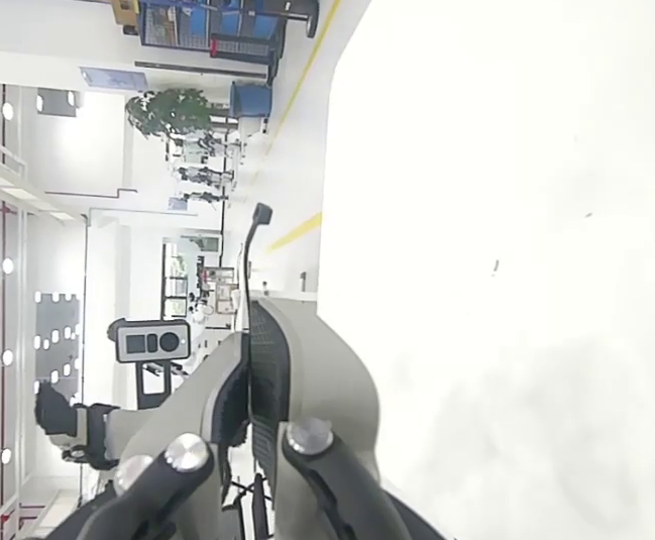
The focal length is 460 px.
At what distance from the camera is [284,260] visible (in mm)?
4336

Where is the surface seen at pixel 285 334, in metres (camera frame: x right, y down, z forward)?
(-0.011, 0.016, 0.105)

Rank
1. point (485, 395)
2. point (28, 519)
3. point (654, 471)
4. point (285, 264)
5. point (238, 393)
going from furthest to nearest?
1. point (28, 519)
2. point (285, 264)
3. point (485, 395)
4. point (654, 471)
5. point (238, 393)

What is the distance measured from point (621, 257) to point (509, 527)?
0.177 m

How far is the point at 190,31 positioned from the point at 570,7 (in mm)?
4771

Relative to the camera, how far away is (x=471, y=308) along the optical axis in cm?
36.8

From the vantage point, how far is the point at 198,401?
9.4 cm

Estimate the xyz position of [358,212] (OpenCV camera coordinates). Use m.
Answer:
(0.034, -0.071, 0.641)

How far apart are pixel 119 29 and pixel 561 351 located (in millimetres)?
4841

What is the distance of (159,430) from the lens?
8.5cm

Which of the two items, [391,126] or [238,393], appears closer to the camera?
[238,393]

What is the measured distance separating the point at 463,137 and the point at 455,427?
0.771 ft

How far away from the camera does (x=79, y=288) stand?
637.5cm

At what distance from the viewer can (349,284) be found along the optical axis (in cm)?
64.9

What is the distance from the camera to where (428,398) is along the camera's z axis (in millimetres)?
411

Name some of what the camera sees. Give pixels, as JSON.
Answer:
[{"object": "zip tie", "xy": [262, 216]}]

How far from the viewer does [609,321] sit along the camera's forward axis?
25.5 centimetres

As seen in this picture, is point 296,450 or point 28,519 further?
point 28,519
